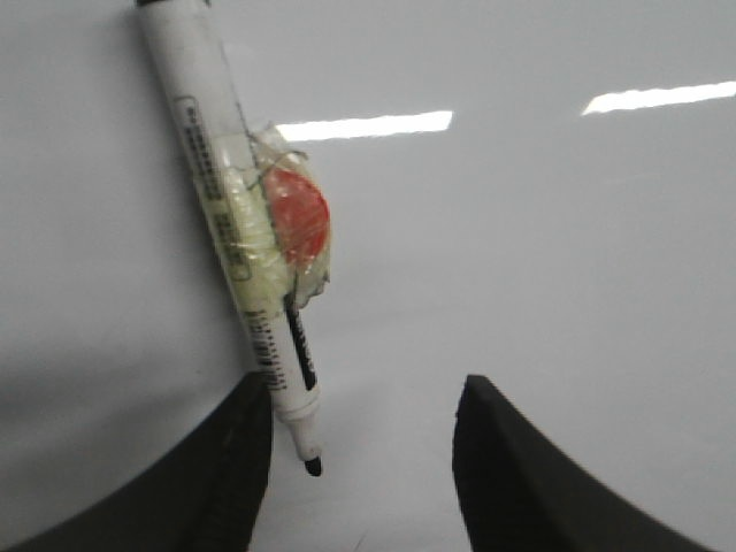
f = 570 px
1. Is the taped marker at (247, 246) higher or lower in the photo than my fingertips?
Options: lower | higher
higher
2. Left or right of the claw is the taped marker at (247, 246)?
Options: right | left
left
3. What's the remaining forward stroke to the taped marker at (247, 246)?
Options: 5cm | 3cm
3cm
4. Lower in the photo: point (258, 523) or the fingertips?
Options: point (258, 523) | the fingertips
point (258, 523)
